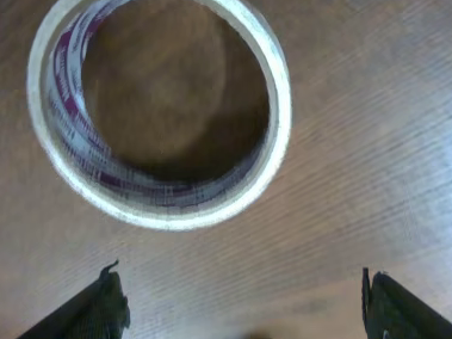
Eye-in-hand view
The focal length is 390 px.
> Left or right: which way must the jaws travel to line up with the white tape roll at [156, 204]? Reply in plain English.
Left, that's it.
> find the forward offset of the white tape roll from the fingertips along the gripper's pointing direction
Reply in plain English.
Around 5.6 cm forward.
